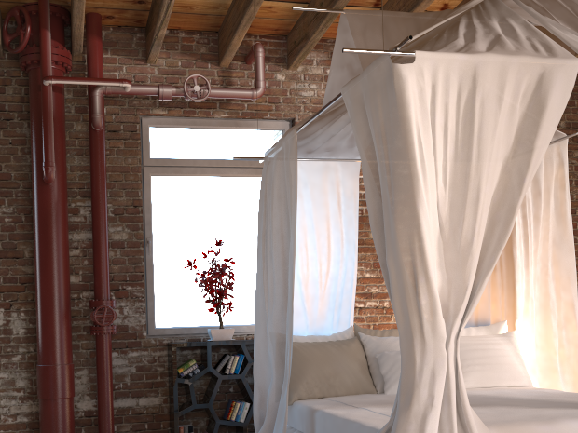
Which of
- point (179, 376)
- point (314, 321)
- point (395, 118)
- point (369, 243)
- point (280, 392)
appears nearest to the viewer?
point (395, 118)

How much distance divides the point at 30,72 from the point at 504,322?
13.1 feet

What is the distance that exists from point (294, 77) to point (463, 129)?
3720mm

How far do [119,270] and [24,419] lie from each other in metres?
1.37

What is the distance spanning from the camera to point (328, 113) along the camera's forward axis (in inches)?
202

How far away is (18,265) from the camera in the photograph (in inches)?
249

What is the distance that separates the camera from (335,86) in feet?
15.8

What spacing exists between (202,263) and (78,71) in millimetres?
1794

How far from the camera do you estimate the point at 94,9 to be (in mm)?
6440

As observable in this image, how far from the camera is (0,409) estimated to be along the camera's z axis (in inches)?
242

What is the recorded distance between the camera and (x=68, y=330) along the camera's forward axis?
6110mm

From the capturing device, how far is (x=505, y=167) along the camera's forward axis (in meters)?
3.62

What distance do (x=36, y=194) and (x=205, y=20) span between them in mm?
1913

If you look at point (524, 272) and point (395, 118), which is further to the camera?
point (524, 272)

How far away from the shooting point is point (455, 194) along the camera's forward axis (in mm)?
3531

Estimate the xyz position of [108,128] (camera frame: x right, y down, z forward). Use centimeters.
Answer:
(-144, -69, 665)

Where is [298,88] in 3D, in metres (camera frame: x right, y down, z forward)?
(0.08, -1.06, 7.12)

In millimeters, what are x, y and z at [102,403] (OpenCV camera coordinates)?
(-1418, 1418, 6118)

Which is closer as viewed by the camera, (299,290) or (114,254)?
(299,290)

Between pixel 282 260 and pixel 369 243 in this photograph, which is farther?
pixel 369 243

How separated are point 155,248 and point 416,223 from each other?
3.70 m

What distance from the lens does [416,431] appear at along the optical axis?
10.8 feet

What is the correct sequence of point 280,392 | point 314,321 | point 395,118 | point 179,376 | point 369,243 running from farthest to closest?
point 369,243 → point 179,376 → point 314,321 → point 280,392 → point 395,118
